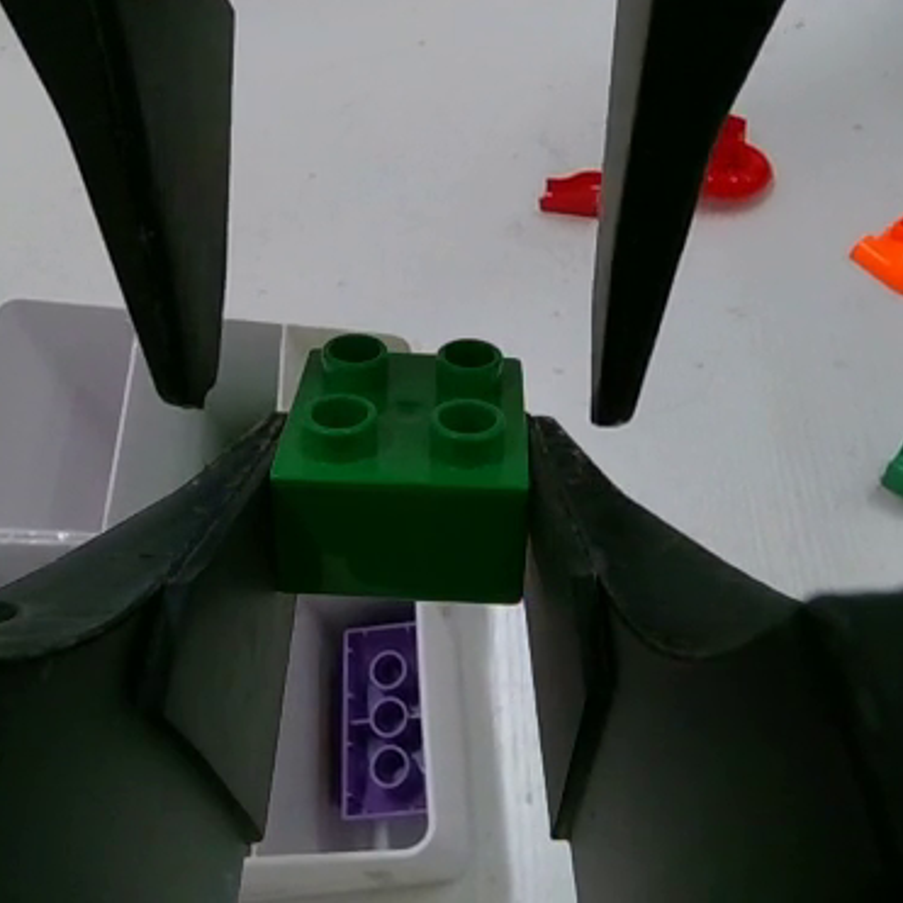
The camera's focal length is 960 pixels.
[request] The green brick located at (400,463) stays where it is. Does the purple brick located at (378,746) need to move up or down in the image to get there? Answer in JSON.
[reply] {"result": "up"}
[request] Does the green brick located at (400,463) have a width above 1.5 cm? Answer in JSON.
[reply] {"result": true}
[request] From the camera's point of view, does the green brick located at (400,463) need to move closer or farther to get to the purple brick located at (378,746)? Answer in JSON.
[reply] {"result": "farther"}
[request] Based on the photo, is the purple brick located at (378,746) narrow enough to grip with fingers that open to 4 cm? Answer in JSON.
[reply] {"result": true}
